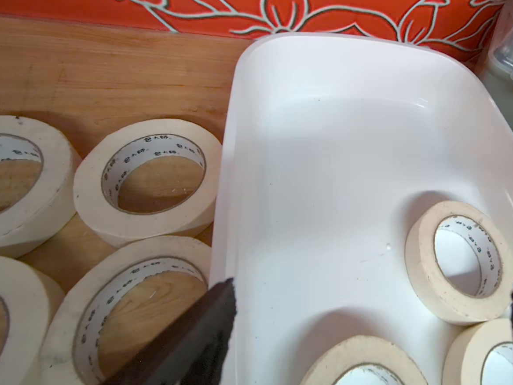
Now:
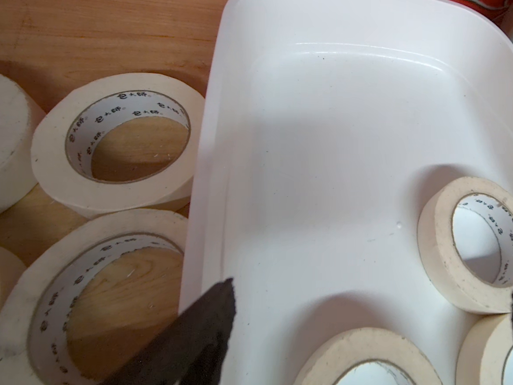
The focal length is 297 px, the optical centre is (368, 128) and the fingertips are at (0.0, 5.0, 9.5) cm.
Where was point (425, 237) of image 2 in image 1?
[411, 256]
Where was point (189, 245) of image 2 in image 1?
[213, 260]
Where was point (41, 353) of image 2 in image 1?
[82, 362]
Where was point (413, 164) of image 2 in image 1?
[401, 191]
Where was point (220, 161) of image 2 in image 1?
[236, 190]
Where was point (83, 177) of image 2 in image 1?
[116, 210]
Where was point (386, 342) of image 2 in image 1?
[378, 348]
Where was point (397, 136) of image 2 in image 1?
[386, 166]
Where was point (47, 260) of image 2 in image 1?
[88, 281]
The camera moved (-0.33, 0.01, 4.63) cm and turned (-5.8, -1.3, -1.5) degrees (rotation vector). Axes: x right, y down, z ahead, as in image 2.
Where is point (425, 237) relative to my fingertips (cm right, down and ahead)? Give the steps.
In image 1: (411, 256)
Lens distortion: small, but non-square pixels can throw off triangulation
Estimated depth ≈ 27.8 cm
Right of the camera ≈ 5.3 cm
Down from the camera ≈ 9.6 cm
Offset = (right, down, depth) - fingertips = (5.3, 9.6, 27.8) - (0.0, 5.0, 9.5) = (5.3, 4.6, 18.3) cm
Between the fingers? no
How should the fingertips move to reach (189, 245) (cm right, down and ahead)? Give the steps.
In image 1: (213, 260)
Lens distortion: small
Corrected for the turn = (213, 260) rotated by (5.8, 1.3, 1.5) degrees = (224, 220)
Shift in x = 224 - 189 = 35 px
Pixels from centre = 224 - 368 = -144 px
Depth = (focal length * move right - pixels from centre * move ahead) / shift = (297 * (-0.33) - (-144) * 4.63) / 35 = (-98.01 - (-666.72)) / 35 = 568.71 / 35 = 16.2 cm
Right of the camera ≈ -9.8 cm
Down from the camera ≈ 6.1 cm
Offset = (right, down, depth) - fingertips = (-9.8, 6.1, 16.2) - (0.0, 5.0, 9.5) = (-9.8, 1.1, 6.7) cm
Between the fingers? no
